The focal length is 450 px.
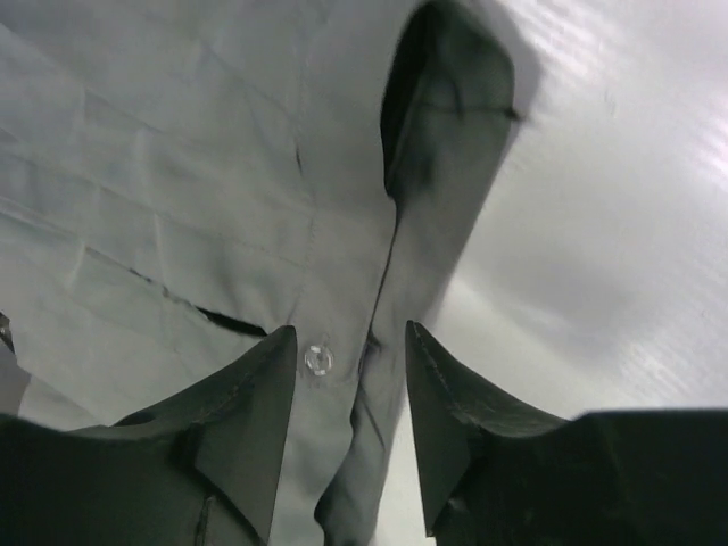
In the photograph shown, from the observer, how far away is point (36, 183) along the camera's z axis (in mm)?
311

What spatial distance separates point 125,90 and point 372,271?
179mm

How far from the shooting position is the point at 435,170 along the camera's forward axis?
0.180 metres

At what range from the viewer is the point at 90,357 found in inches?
14.20

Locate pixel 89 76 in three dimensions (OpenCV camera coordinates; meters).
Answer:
(-0.163, -0.117, 0.261)

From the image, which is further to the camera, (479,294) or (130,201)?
(130,201)

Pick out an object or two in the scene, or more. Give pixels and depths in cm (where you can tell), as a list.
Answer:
- button placket (349, 331): 22.0 cm
- clear button (317, 361)
- cloth (171, 170): 25.2 cm

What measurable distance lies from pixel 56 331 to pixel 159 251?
17.0 cm

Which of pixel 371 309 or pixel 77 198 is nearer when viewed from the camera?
pixel 371 309

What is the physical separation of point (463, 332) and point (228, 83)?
16.2cm

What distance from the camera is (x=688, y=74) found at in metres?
0.132

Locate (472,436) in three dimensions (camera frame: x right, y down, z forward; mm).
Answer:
(14, 22, 61)

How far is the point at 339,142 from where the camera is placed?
18.9 cm

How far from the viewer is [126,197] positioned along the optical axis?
0.901ft

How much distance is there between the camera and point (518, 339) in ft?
0.606

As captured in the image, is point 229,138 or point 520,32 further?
point 229,138

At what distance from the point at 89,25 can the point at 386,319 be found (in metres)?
0.232

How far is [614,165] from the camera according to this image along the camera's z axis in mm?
148
